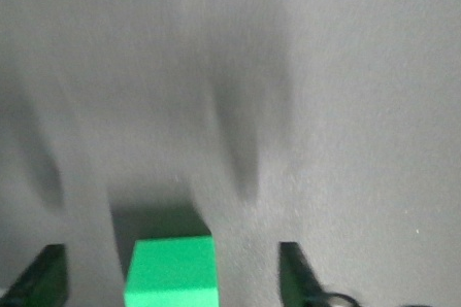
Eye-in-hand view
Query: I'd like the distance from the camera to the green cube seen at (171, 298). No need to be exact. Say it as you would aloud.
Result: six inches
